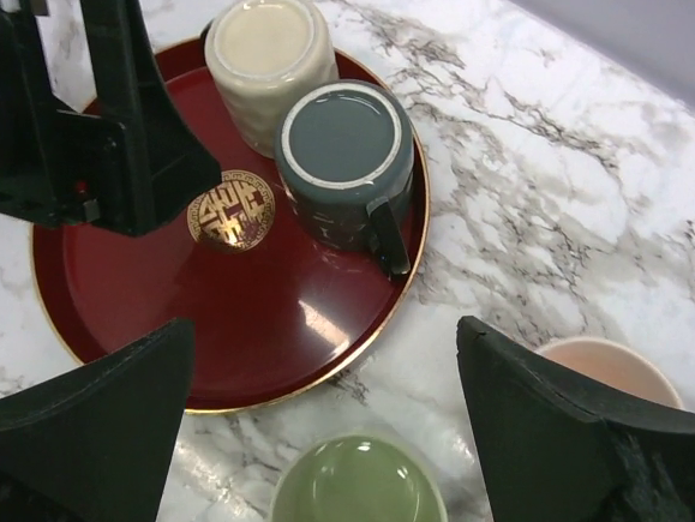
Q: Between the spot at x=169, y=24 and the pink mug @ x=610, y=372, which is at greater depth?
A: spot at x=169, y=24
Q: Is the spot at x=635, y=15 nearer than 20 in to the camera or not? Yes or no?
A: yes
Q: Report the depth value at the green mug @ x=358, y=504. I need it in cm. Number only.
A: 25.4
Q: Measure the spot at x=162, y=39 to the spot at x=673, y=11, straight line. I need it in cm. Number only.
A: 40.7
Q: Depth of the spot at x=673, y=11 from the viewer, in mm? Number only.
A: 324
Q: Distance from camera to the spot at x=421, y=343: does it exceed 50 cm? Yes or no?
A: no
